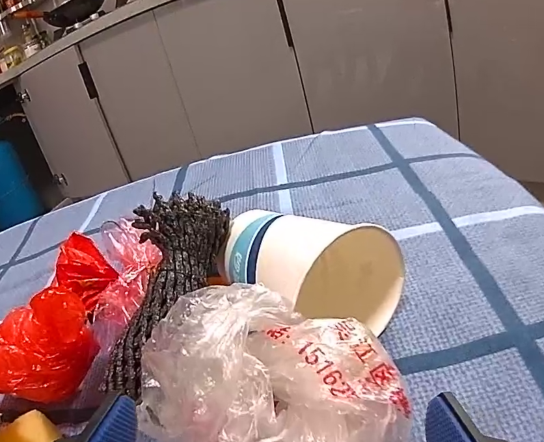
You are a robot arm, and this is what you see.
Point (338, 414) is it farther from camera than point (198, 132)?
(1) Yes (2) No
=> (2)
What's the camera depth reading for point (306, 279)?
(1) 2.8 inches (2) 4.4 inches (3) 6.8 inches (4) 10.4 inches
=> (3)
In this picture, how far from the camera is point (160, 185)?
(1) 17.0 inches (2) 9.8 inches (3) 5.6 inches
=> (1)
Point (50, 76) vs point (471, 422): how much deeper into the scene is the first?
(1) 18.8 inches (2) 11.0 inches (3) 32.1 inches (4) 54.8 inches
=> (4)
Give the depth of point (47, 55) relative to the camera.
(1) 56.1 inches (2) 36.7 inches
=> (1)
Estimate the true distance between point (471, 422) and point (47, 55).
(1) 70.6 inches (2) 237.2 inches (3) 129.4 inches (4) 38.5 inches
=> (1)
